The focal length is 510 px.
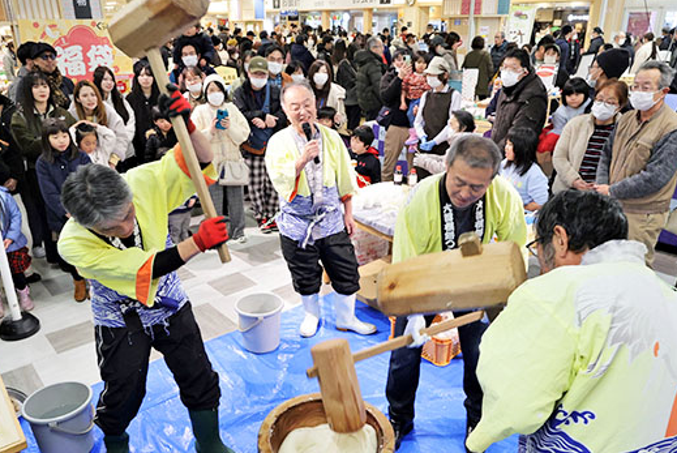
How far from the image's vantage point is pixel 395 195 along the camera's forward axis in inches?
173

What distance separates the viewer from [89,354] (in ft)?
11.5

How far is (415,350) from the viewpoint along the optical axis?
8.23 feet

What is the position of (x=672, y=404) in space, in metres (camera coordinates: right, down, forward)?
(0.78, 0.42, 1.19)

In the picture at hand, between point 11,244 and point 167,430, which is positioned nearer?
point 167,430

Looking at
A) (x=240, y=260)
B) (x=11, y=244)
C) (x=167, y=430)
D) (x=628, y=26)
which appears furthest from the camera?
(x=628, y=26)

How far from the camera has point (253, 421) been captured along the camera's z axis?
2.91m

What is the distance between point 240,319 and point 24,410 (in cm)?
131

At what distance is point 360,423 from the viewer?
1.50 m

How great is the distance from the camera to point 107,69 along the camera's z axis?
5165 millimetres

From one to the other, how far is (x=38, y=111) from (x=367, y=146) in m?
3.10

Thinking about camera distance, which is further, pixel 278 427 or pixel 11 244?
pixel 11 244

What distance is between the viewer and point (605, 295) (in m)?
1.16

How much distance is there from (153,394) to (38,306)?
69.9 inches

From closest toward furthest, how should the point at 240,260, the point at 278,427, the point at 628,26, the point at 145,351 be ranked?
the point at 278,427 < the point at 145,351 < the point at 240,260 < the point at 628,26

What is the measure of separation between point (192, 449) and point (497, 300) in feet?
6.55

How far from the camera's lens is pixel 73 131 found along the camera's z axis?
4.22 meters

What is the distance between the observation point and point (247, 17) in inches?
843

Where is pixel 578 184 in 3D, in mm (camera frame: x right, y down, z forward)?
(1878, -325, 4015)

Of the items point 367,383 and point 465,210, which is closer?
point 465,210

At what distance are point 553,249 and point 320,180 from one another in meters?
2.02

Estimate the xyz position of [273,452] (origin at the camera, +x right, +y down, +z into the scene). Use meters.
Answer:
(-0.21, 0.72, 1.60)

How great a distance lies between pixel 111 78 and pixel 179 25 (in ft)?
12.4
